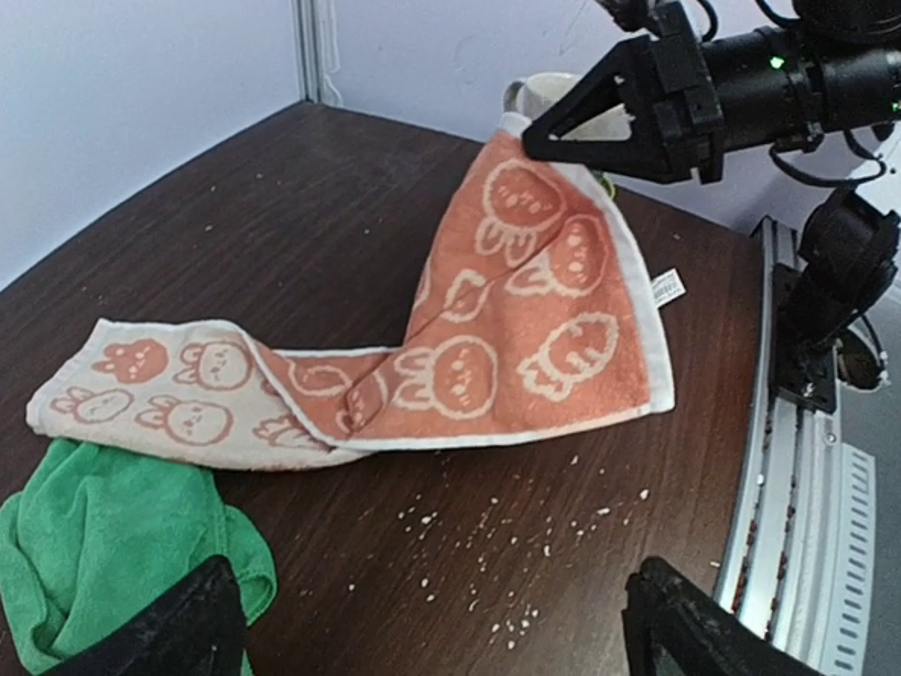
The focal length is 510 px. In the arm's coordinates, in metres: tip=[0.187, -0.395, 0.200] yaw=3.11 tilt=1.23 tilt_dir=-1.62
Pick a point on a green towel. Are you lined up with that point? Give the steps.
Green towel: pixel (107, 527)
Going straight down, the gripper lands: below the picture
Offset right in the picture ≈ -0.168 m
Offset up in the picture ≈ 0.052 m
Picture right, in the arm's axes = (cos(yaw), sin(yaw)) = (cos(3.11), sin(3.11)) = (-1.000, 0.032)
Picture up, in the arm's axes = (-sin(yaw), cos(yaw)) = (-0.032, -1.000)
Move = offset right * picture right + offset up * picture up = -0.168 * (-1.000, 0.032) + 0.052 * (-0.032, -1.000) = (0.166, -0.057) m
New position = tip + move = (0.187, -0.395) + (0.166, -0.057) = (0.353, -0.452) m
Distance to move = sqrt(0.166^2 + (-0.057)^2) = 0.176 m
Lined up (within 0.02 m)? 0.176 >= 0.02, so no
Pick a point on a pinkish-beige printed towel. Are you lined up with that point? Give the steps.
Pinkish-beige printed towel: pixel (535, 341)
Going straight down, the gripper lands: below the picture
Offset right in the picture ≈ 0.054 m
Offset up in the picture ≈ 0.151 m
Picture right, in the arm's axes = (cos(yaw), sin(yaw)) = (cos(3.11), sin(3.11)) = (-1.000, 0.032)
Picture up, in the arm's axes = (-sin(yaw), cos(yaw)) = (-0.032, -1.000)
Move = offset right * picture right + offset up * picture up = 0.054 * (-1.000, 0.032) + 0.151 * (-0.032, -1.000) = (-0.059, -0.149) m
New position = tip + move = (0.187, -0.395) + (-0.059, -0.149) = (0.128, -0.544) m
Distance to move = sqrt((-0.059)^2 + (-0.149)^2) = 0.160 m
Lined up (within 0.02 m)? 0.160 >= 0.02, so no
